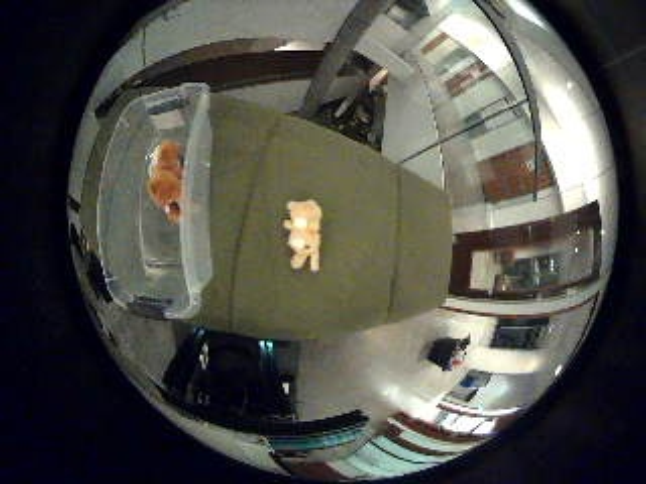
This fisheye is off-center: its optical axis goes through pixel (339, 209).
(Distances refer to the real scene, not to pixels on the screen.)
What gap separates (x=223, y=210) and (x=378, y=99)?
622.4cm

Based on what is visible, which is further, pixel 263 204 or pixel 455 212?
pixel 455 212

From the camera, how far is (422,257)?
0.67 m

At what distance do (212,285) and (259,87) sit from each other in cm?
484.2

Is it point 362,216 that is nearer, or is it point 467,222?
point 362,216

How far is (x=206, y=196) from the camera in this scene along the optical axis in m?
0.30

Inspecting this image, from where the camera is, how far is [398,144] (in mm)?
3281

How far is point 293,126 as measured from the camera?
0.48 m

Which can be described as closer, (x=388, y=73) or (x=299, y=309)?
(x=299, y=309)

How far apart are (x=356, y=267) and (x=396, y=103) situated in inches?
195.86

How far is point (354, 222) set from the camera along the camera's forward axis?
519 millimetres

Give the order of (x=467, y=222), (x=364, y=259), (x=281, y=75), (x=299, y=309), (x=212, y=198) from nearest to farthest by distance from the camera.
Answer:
(x=212, y=198) < (x=299, y=309) < (x=364, y=259) < (x=467, y=222) < (x=281, y=75)

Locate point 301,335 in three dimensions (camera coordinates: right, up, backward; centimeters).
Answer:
(-12.2, -39.6, -36.4)

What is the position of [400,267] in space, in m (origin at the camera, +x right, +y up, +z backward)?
(0.250, -0.257, -0.590)

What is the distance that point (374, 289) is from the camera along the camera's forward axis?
509 mm

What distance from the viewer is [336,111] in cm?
467.7

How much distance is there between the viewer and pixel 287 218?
41.8 cm

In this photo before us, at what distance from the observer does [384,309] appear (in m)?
0.52

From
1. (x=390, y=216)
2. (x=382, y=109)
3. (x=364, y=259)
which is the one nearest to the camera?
(x=364, y=259)

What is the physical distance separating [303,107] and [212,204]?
5.57m

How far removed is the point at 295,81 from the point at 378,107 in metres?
2.91

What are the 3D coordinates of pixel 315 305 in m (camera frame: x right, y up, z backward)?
(-0.078, -0.298, -0.402)

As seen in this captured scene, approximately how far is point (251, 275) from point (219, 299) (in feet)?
0.39
